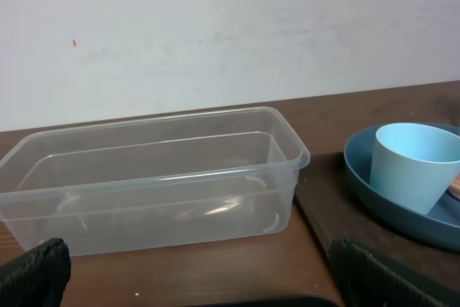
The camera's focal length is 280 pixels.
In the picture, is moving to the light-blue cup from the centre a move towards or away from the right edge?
Towards
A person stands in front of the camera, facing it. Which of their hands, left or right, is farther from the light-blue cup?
Right
